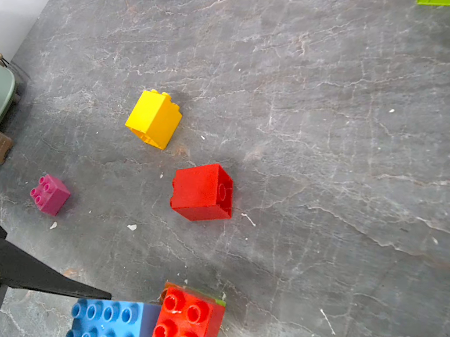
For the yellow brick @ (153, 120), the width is 1.7 inches.
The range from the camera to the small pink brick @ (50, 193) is 13.0 inches.
